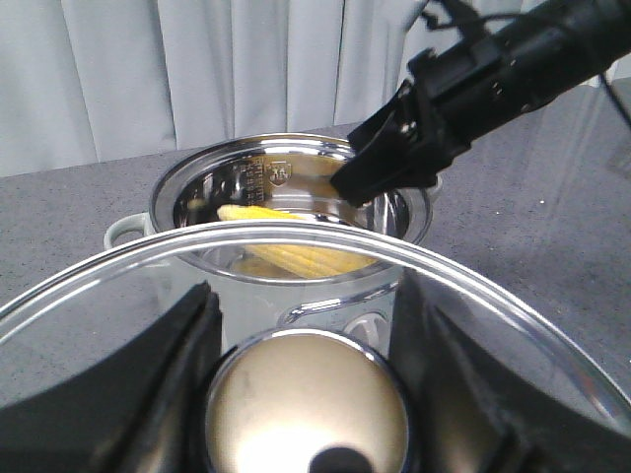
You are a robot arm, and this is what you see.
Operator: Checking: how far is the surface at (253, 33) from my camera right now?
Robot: ~72.6 cm
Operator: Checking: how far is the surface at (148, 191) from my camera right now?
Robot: ~66.2 cm
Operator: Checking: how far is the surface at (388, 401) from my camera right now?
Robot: ~9.5 cm
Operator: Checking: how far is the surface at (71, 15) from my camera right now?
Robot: ~60.1 cm
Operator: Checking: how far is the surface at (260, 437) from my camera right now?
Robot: ~8.8 cm
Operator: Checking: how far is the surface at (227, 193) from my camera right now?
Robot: ~48.4 cm
